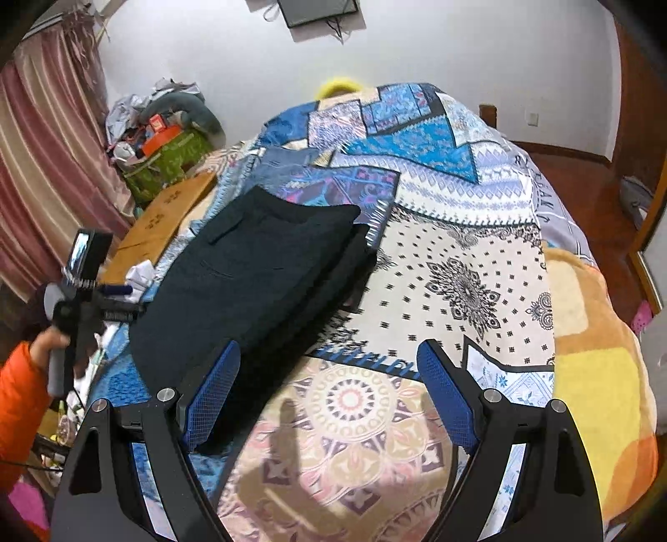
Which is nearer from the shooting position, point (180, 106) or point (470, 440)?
point (470, 440)

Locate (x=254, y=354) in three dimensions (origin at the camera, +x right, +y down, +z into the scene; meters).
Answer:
(-0.048, 0.053, 0.165)

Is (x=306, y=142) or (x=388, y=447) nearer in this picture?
(x=388, y=447)

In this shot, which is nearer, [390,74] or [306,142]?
[306,142]

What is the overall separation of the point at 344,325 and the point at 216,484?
0.157 metres

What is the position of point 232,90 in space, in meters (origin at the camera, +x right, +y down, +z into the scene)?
(-0.605, -1.208, 1.271)

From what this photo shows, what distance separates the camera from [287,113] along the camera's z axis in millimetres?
737

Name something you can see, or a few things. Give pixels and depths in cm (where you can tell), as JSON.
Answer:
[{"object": "dark flat screen", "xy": [318, 10]}, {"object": "black pants", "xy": [259, 284]}, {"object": "white wall", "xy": [458, 54]}, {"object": "green bag", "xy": [166, 160], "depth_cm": 125.3}]

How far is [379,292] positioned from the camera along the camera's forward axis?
0.743 ft

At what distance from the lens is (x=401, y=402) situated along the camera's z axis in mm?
147

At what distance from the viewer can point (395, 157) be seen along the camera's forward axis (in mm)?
398

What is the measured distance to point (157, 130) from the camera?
1158 mm

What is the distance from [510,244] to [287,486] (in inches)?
13.84

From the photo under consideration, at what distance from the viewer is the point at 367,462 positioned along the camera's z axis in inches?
4.70

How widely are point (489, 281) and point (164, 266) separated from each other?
60.2 cm

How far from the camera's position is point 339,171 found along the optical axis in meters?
0.396

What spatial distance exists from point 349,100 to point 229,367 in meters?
0.834

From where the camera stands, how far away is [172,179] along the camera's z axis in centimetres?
135.7
